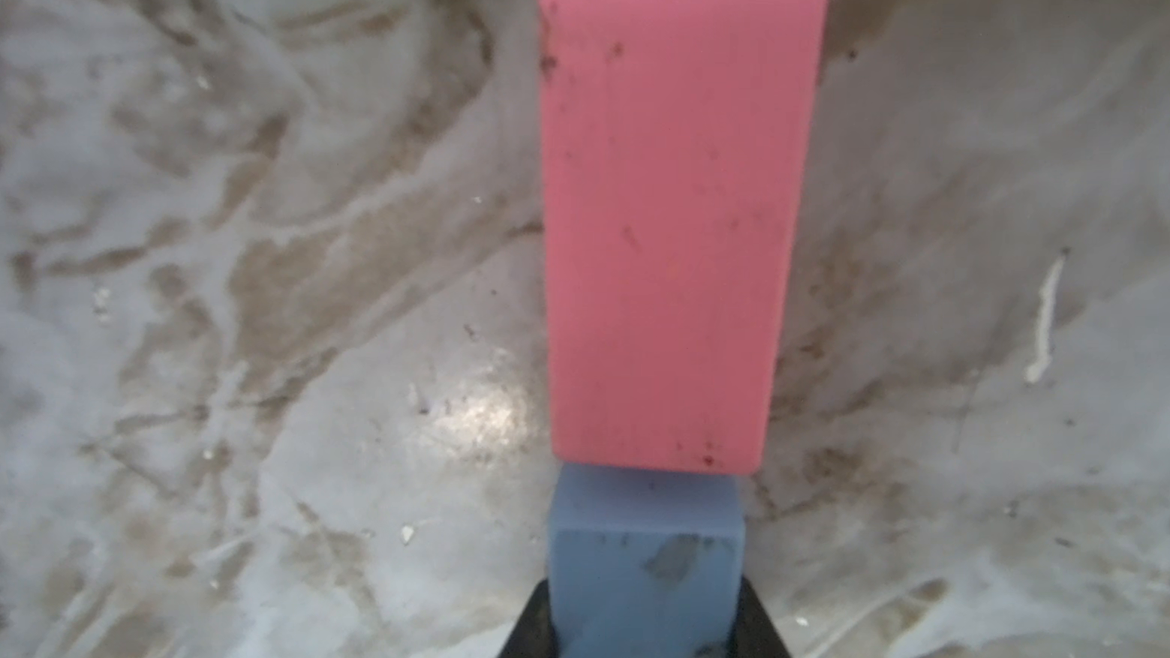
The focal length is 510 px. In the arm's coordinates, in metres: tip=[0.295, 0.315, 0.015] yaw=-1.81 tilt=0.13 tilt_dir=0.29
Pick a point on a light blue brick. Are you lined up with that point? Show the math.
Light blue brick: at (647, 573)
Where the gripper would land: (647, 605)
Offset right in the image ≈ 0.001 m
Offset up in the image ≈ 0.022 m
Image right, in the arm's axes = (cos(yaw), sin(yaw)) = (cos(-1.81), sin(-1.81)) = (-0.237, -0.972)
Image up, in the arm's axes = (-sin(yaw), cos(yaw)) = (0.972, -0.237)
Move = offset right * image right + offset up * image up = 0.001 * (-0.237, -0.972) + 0.022 * (0.972, -0.237) = (0.021, -0.006) m
Goal = tip + move = (0.295, 0.315) + (0.021, -0.006) = (0.316, 0.309) m
Length of the move = sqrt(0.021^2 + (-0.006)^2) = 0.022 m
Lined up (within 0.02 m)? 0.022 >= 0.02, so no
